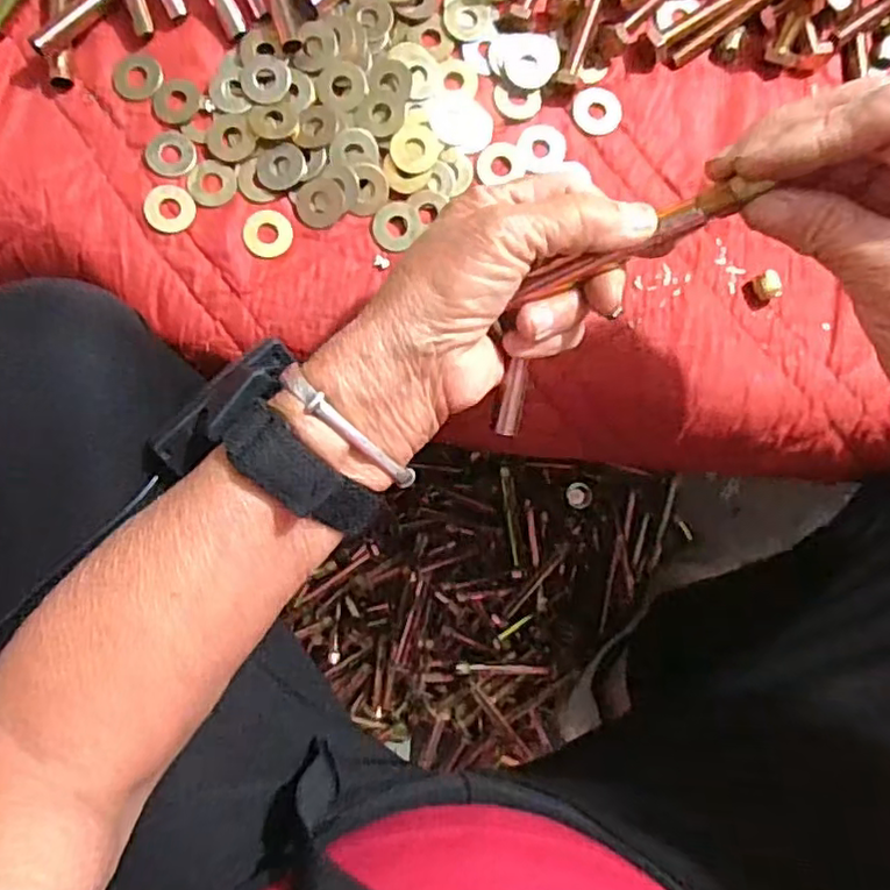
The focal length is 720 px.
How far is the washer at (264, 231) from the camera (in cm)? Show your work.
Opposite edges: (241, 233), (294, 233)
True size: about 2.6 cm
Size in pixels = 294 - 241 = 53 px
Depth = focal length * true size / size in pixels = 720 * 2.6 / 53 = 35.3 cm
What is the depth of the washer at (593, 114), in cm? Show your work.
Opposite edges: (570, 112), (623, 112)
True size: about 2.7 cm
Size in pixels = 623 - 570 = 53 px
Depth = focal length * true size / size in pixels = 720 * 2.7 / 53 = 36.7 cm
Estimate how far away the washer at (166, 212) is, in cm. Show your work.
Opposite edges: (142, 209), (197, 209)
True size: about 2.7 cm
Size in pixels = 197 - 142 = 55 px
Depth = focal length * true size / size in pixels = 720 * 2.7 / 55 = 35.3 cm
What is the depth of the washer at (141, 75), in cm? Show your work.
Opposite edges: (111, 76), (163, 76)
True size: about 2.7 cm
Size in pixels = 163 - 111 = 52 px
Depth = focal length * true size / size in pixels = 720 * 2.7 / 52 = 37.4 cm
